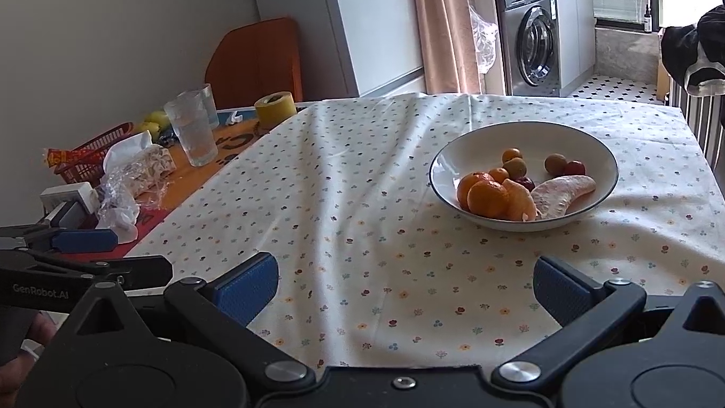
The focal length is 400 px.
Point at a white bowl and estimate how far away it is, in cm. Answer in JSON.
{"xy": [476, 151], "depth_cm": 49.1}
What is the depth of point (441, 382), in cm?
5.5
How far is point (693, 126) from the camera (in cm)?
110.5
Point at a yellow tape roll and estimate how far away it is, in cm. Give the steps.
Position in the image: (274, 107)
Edge pixels: (257, 116), (294, 103)
Apparent size = sqrt((294 - 257)^2 + (116 - 103)^2) = 39 px
Physical size: about 8.0 cm
Depth = focal length * physical size / apparent size = 400 * 8.0 / 39 = 82.1 cm
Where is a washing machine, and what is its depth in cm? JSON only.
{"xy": [527, 11], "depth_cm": 187.2}
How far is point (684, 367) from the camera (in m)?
0.047
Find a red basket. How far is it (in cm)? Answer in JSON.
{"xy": [87, 168], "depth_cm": 65.4}
